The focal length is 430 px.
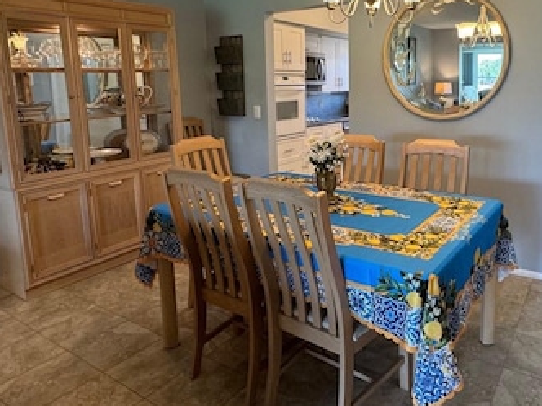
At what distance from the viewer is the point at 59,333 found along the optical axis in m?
2.83

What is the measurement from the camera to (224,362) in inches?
94.5

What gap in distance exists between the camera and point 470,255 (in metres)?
1.68

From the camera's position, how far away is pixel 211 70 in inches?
178

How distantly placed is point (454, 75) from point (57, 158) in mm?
2862

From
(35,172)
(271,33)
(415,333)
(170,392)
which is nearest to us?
(415,333)

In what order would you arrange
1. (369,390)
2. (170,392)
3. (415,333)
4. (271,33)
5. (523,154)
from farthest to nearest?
1. (271,33)
2. (523,154)
3. (170,392)
4. (369,390)
5. (415,333)

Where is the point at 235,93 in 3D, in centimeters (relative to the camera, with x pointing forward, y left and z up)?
(438, 32, 112)

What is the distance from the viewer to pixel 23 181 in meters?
3.07

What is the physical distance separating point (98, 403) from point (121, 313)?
784 mm

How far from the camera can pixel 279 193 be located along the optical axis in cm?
152

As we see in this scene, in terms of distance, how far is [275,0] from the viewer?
3754mm

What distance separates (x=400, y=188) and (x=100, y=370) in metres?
1.77

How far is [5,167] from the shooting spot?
305 cm

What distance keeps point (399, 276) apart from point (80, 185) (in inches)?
102

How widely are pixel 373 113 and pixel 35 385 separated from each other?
2.63m

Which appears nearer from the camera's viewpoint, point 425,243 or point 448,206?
point 425,243

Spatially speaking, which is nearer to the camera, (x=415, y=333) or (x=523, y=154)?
(x=415, y=333)

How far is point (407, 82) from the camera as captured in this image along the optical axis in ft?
10.3

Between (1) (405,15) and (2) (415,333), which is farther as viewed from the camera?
(1) (405,15)

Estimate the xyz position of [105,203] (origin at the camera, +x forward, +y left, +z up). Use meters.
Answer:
(3.51, 1.17, 0.04)

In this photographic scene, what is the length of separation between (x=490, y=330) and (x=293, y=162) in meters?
2.91

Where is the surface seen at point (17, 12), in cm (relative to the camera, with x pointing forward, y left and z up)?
(284, 153, 120)
